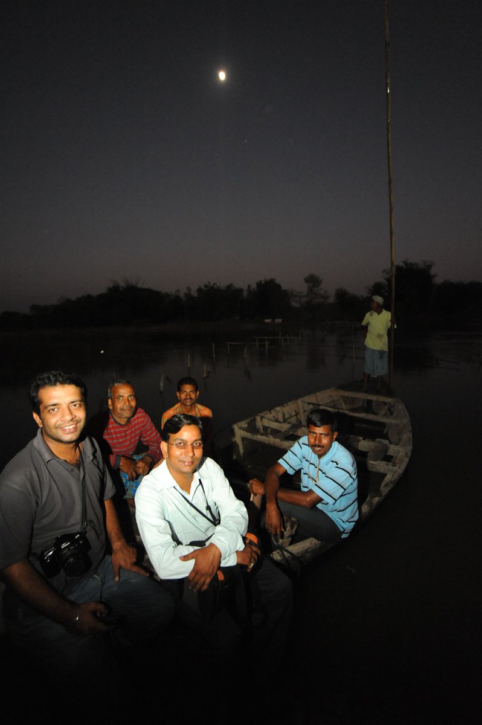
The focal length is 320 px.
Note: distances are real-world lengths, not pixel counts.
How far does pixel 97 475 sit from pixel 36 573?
644 mm

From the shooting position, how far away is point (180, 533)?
7.58 feet

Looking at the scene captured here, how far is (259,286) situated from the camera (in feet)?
213

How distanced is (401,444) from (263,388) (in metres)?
10.1

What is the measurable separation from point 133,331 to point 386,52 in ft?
142

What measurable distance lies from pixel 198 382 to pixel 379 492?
1477 centimetres

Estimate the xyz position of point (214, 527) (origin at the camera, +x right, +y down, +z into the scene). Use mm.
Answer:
(-198, 1242, 2439)

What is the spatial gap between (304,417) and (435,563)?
11.0 ft

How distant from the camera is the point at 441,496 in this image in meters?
5.61

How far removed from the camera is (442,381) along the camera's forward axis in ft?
47.0

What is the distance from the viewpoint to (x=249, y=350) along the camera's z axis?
29.2m

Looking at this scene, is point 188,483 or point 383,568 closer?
point 188,483

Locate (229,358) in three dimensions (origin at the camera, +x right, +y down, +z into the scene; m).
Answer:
(-0.92, -0.31, 25.33)

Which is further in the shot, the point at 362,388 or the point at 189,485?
the point at 362,388

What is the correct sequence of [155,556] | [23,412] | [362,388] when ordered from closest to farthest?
[155,556] → [362,388] → [23,412]

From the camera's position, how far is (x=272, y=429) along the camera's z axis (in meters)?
6.96

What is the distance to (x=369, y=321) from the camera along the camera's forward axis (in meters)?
8.30

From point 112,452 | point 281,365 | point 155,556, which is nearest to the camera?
point 155,556

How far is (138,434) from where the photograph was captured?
4254mm

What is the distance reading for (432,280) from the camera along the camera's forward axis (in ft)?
163

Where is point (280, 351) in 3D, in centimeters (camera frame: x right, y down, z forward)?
(340, -91, 2777)

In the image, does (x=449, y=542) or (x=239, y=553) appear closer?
(x=239, y=553)

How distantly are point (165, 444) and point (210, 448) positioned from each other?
3.03 meters
